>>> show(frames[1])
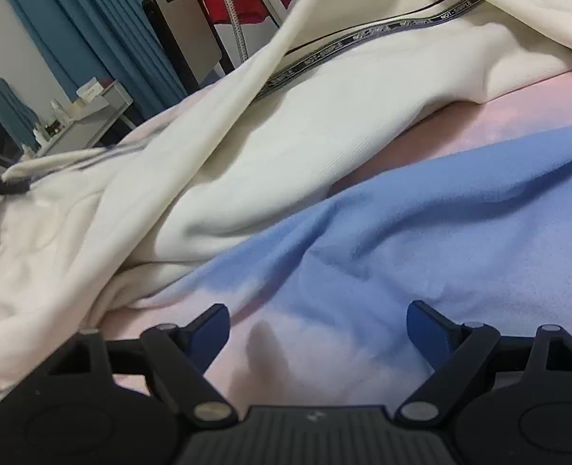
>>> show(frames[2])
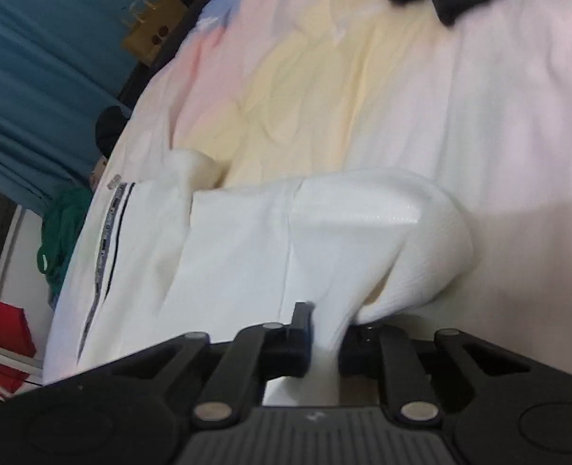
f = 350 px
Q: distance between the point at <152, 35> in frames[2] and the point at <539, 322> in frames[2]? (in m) 1.649 m
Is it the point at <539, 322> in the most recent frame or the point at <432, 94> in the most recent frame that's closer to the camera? the point at <539, 322> in the most recent frame
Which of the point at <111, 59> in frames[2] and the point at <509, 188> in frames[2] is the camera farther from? the point at <111, 59> in frames[2]
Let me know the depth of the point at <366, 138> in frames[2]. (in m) 0.197 m
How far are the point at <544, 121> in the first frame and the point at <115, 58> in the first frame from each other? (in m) 2.166 m
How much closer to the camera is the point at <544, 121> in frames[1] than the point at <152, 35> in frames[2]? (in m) 1.140 m
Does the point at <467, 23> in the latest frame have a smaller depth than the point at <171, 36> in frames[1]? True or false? true
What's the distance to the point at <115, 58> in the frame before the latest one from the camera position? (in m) 1.719 m
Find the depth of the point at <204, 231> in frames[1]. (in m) 0.215 m
